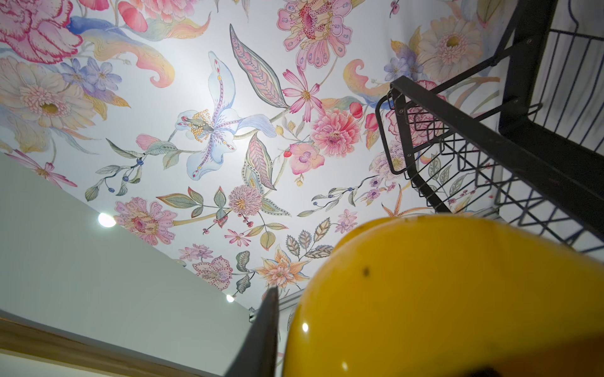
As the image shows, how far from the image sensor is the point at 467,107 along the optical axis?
48.9 cm

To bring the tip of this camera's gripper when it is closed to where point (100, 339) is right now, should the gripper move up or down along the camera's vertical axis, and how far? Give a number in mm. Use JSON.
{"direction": "down", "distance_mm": 806}

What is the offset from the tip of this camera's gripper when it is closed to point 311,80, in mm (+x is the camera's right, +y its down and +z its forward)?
(37, -237, 330)

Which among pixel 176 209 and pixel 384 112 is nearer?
pixel 384 112

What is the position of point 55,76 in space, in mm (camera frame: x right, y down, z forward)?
(-413, -167, 366)

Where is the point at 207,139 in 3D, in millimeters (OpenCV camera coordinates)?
(-190, -83, 465)

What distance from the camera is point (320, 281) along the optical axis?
70mm

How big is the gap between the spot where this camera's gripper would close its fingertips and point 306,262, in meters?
0.691

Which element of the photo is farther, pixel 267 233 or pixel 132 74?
pixel 267 233

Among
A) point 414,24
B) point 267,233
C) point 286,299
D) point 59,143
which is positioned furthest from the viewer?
point 286,299

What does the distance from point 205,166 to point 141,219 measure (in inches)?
9.42

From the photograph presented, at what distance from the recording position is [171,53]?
0.370m

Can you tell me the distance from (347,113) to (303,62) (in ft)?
0.465

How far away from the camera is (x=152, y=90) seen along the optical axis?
1.308ft

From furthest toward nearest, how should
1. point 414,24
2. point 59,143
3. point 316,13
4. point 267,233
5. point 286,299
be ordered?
1. point 286,299
2. point 267,233
3. point 59,143
4. point 414,24
5. point 316,13

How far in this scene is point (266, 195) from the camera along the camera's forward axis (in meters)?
0.569

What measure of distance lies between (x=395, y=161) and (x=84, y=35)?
665mm

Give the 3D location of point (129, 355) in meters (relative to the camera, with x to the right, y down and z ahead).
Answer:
(-0.998, 1.005, 1.285)

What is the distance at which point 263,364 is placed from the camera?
0.058 meters

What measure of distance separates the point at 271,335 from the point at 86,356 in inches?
68.97

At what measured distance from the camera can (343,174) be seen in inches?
22.09

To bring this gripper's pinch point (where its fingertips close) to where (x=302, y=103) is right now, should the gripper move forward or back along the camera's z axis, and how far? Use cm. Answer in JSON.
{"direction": "forward", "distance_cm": 35.4}

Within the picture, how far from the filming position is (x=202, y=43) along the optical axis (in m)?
0.369

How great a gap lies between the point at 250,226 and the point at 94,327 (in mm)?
1322

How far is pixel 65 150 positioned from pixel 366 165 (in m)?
0.673

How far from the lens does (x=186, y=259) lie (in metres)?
0.663

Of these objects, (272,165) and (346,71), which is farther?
(272,165)
